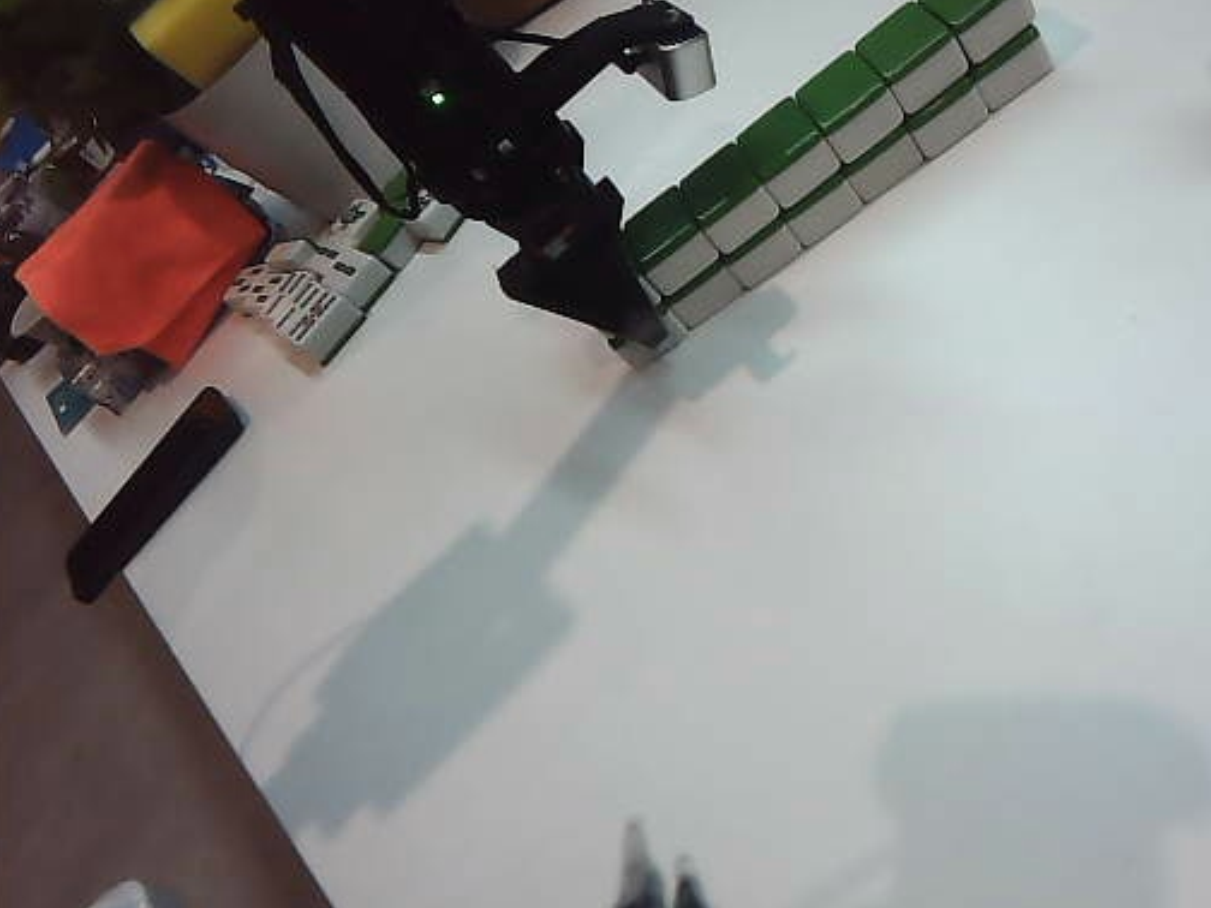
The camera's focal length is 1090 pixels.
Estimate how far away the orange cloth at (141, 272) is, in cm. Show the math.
True size ≈ 16.3 cm
Edges: (78, 339), (225, 184)
Apparent size = √((225 − 78)² + (339 − 184)²) = 214 px
Distance from the camera = focal length × true size / apparent size = 1090 × 16.3 / 214 = 83.0 cm
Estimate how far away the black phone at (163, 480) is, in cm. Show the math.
True size ≈ 16.4 cm
Edges: (70, 589), (231, 402)
Apparent size = √((231 − 70)² + (589 − 402)²) = 247 px
Distance from the camera = focal length × true size / apparent size = 1090 × 16.4 / 247 = 72.4 cm
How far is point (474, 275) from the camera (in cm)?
67.8
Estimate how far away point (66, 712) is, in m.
2.167
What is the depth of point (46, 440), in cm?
97.6
